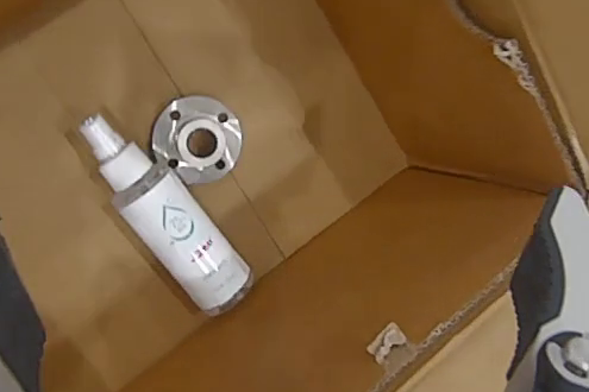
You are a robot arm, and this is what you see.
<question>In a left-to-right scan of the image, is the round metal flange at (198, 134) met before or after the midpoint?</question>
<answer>before</answer>
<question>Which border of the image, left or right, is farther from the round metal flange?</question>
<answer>right</answer>
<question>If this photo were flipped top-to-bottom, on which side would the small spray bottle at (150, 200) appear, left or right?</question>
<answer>left</answer>
